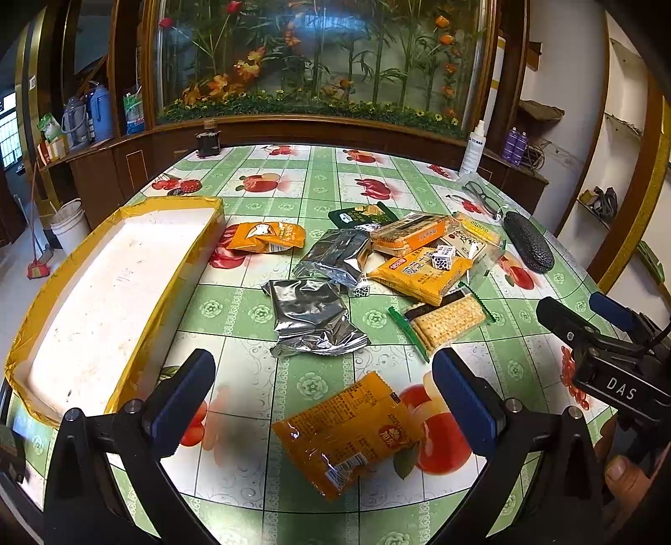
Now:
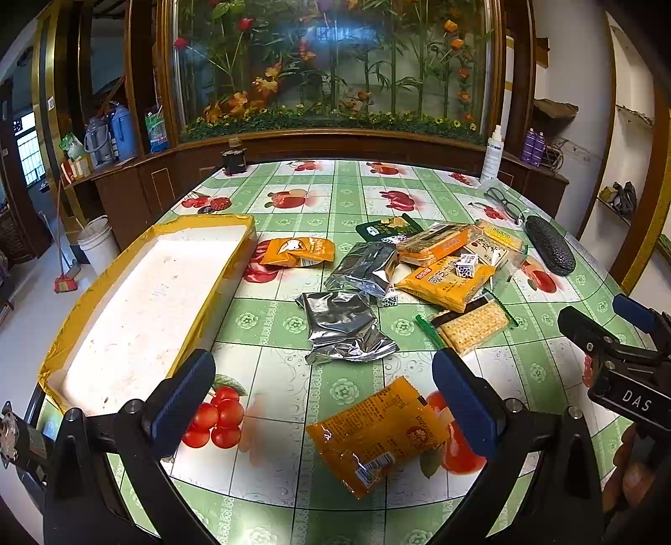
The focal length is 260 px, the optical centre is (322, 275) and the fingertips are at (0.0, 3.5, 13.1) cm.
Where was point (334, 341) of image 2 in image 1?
[301, 333]
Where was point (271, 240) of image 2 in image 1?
[239, 224]
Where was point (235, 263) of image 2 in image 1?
[200, 248]
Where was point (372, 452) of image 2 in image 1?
[343, 453]
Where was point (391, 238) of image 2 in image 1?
[364, 226]
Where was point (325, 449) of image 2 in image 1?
[293, 448]
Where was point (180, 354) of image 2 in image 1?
[139, 343]
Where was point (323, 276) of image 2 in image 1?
[291, 263]
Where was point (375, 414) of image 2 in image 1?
[345, 411]
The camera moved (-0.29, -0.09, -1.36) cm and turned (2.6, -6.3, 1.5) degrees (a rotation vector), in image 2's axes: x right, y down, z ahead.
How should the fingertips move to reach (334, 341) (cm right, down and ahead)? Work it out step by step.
Match in image 1: (301, 333)
Lens distortion: small
Corrected for the turn = (301, 333) rotated by (-2.6, 6.3, -1.5) degrees = (331, 346)
Shift in y = 346 - 341 = 5 px, too small to triangulate
Estimated depth ~ 19.5 cm
Right of the camera = (x - centre x) * depth / focal length = (334 - 322) * 19.5 / 260 = 0.9 cm
Down from the camera = (y - centre y) * depth / focal length = (341 - 275) * 19.5 / 260 = 5.0 cm
From the fingertips = (right, down, depth) - fingertips = (0.9, 5.0, 19.5) - (0.0, 3.5, 13.1) = (0.9, 1.5, 6.4) cm
Would the fingertips close on that exact spot? no
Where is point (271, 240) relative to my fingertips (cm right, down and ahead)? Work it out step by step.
Match in image 1: (239, 224)
Lens distortion: small
Corrected for the turn = (239, 224) rotated by (-2.6, 6.3, -1.5) degrees = (269, 239)
Shift in x = 269 - 271 = -2 px, too small to triangulate
Estimated depth ~ 33.6 cm
Right of the camera ~ -6.8 cm
Down from the camera ~ -4.6 cm
From the fingertips = (right, down, depth) - fingertips = (-6.8, -4.6, 33.6) - (0.0, 3.5, 13.1) = (-6.8, -8.1, 20.5) cm
Would the fingertips close on that exact spot? no
